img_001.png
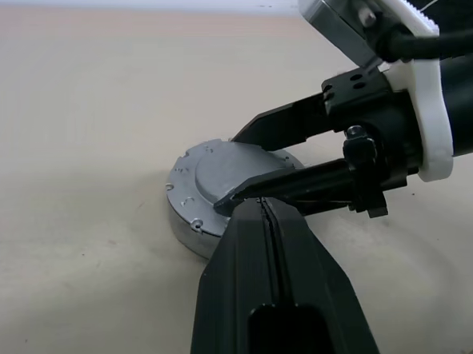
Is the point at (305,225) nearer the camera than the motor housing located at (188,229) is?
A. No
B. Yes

B.

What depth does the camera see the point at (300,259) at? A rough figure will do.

7 centimetres

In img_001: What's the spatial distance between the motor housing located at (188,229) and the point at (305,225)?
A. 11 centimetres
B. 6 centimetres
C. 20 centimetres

A.

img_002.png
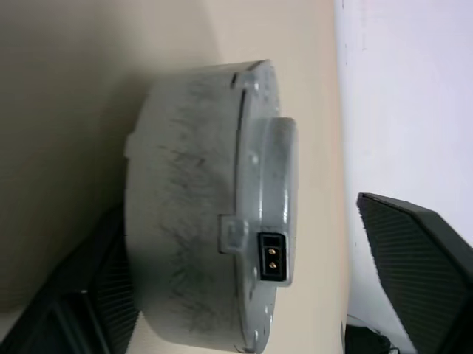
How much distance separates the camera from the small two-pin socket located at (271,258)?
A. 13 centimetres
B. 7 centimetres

B.

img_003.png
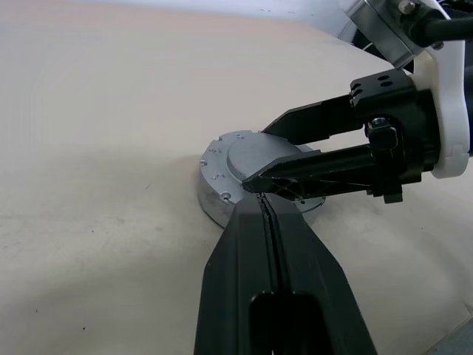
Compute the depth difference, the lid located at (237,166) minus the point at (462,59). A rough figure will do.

6 centimetres

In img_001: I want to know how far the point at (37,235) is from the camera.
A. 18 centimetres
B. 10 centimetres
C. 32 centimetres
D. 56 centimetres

A.

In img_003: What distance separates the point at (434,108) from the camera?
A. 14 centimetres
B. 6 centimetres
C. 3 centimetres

A.

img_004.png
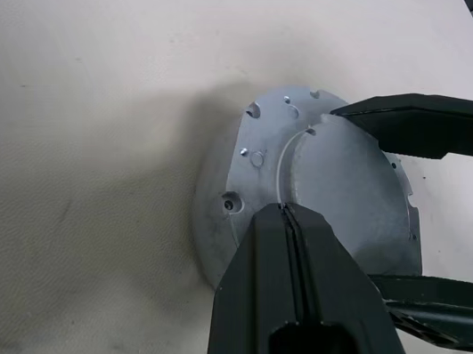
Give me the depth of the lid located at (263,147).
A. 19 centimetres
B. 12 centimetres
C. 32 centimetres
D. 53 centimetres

B.

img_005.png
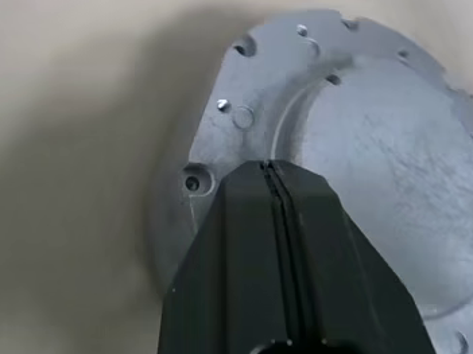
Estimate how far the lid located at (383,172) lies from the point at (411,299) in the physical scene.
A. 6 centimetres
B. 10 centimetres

A.

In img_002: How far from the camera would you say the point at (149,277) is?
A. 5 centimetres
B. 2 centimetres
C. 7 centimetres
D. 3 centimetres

C.

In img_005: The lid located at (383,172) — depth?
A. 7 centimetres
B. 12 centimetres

B.

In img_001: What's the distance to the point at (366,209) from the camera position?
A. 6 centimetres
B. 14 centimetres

B.

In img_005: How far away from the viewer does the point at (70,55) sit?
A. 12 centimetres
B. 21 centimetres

A.

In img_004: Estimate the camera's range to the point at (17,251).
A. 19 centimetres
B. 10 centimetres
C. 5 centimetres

B.

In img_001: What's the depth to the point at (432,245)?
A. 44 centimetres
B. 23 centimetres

B.

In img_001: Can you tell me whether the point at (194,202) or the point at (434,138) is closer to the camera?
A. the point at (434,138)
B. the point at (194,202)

A.

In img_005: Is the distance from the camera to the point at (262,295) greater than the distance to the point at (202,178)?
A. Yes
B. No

B.

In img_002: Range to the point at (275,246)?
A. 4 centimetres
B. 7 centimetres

B.

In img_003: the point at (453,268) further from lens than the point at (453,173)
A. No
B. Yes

B.

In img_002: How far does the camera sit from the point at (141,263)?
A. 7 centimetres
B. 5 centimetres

A.

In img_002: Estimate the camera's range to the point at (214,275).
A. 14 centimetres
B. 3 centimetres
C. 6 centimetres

C.

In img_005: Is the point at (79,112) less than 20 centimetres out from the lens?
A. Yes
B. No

A.

